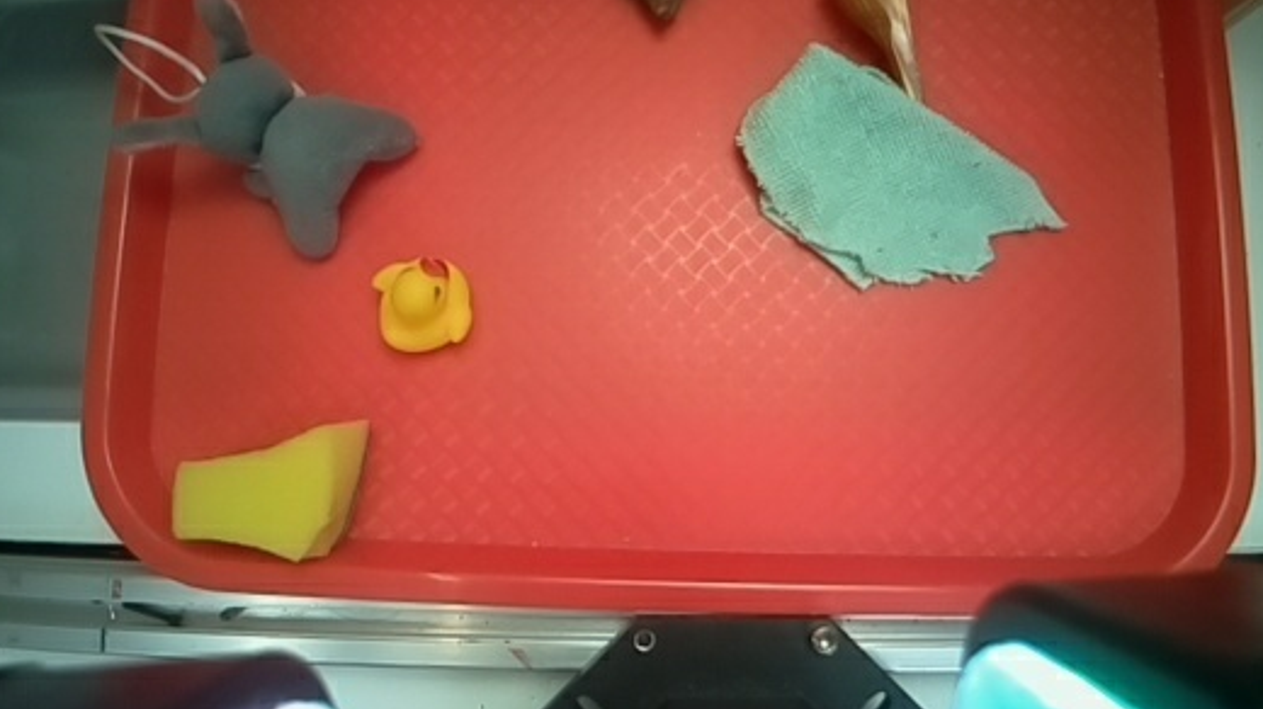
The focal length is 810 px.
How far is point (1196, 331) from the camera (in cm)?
28.3
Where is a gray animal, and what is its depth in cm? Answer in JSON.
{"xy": [280, 139], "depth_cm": 25.5}
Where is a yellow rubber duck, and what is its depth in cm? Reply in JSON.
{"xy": [421, 304], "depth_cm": 26.2}
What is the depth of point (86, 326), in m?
0.288
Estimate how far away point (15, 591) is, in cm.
27.4
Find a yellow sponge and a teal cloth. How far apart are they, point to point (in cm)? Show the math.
Yellow sponge: pixel (270, 491), depth ≈ 25.0 cm
Teal cloth: pixel (880, 168), depth ≈ 28.3 cm
Gap across the image ≈ 23.0 cm
Depth gap = 28.3 − 25.0 = 3.3 cm
Total distance = √(gap across the image² + depth gap²) = √(23.0² + 3.3²) = 23.2 cm
